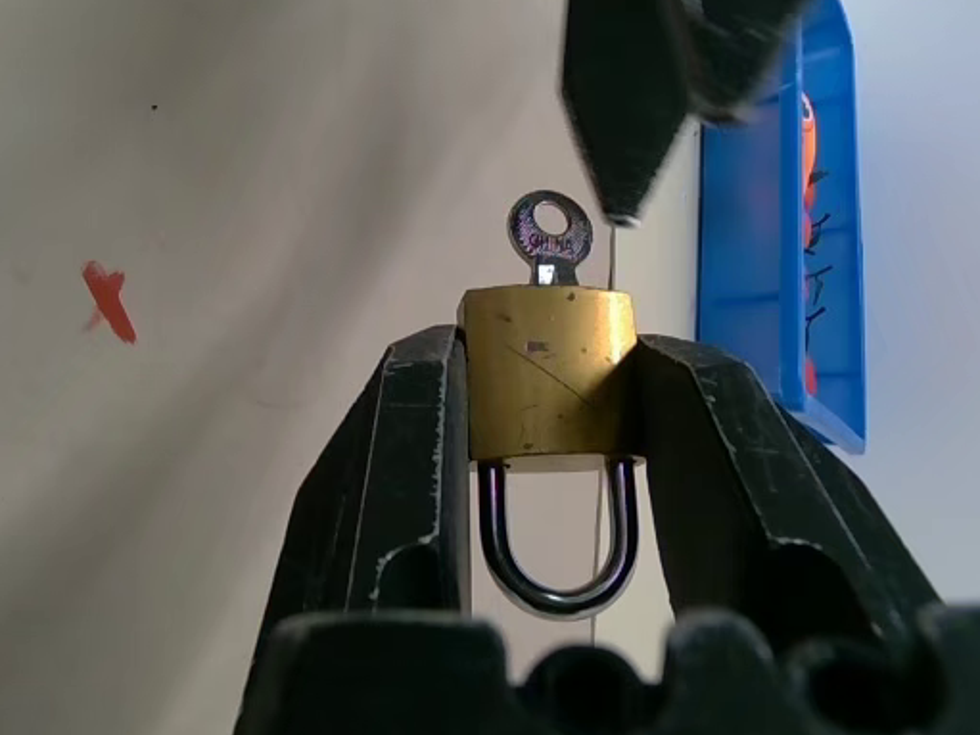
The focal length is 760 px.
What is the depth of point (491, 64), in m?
0.272
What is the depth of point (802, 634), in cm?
6.3
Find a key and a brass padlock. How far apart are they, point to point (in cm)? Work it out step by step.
Key: pixel (547, 235), depth ≈ 12.0 cm
Brass padlock: pixel (547, 373), depth ≈ 9.8 cm
Offset across the image ≈ 2.0 cm
Depth offset = 12.0 - 9.8 = 2.2 cm
Distance = sqrt(offset across the image^2 + depth offset^2) = sqrt(2.0^2 + 2.2^2) = 3.0 cm
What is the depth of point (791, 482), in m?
0.066
